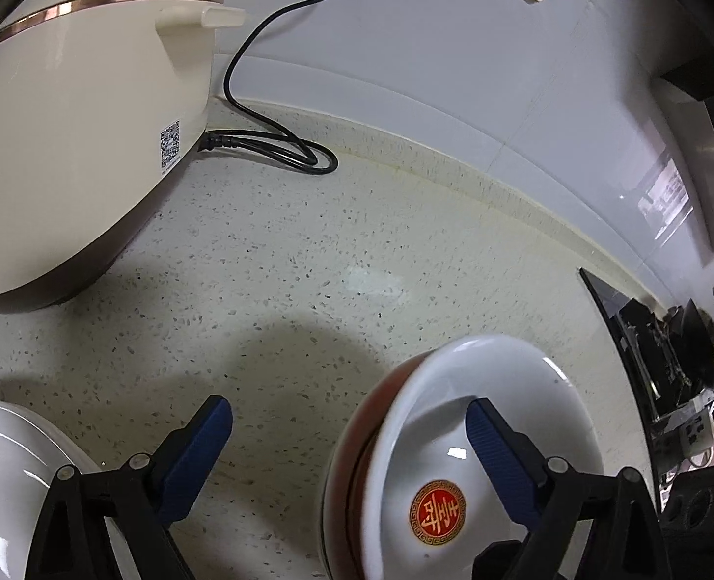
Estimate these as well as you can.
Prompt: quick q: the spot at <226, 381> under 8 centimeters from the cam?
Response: no

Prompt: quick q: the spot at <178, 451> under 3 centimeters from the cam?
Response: no

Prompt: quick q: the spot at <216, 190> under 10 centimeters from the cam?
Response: no

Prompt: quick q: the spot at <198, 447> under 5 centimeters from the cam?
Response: no

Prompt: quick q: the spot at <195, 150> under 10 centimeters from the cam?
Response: no

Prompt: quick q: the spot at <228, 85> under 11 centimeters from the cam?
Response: no

